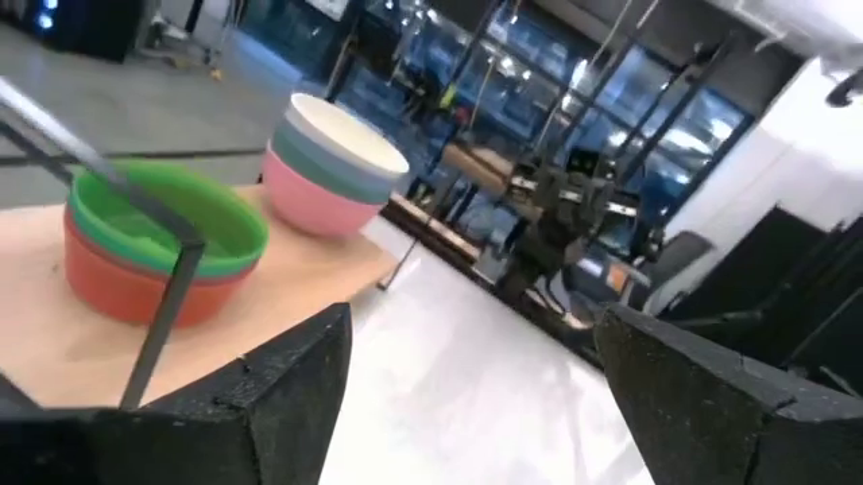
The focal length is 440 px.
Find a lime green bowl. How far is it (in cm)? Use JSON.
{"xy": [225, 220], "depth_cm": 33.7}
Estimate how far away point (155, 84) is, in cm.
285.5
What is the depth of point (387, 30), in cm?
403.7
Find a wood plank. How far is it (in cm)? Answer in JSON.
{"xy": [68, 349], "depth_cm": 23.9}
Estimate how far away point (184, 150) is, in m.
2.354
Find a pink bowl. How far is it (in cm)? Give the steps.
Location: (325, 214)
Edges: (263, 178), (360, 227)
Apparent size = sqrt((360 - 263)**2 + (227 - 178)**2) = 109 px
Actual size ~ 11.7 cm
Distance from the camera = focal length * actual size / apparent size = 440 * 11.7 / 109 = 47.2 cm
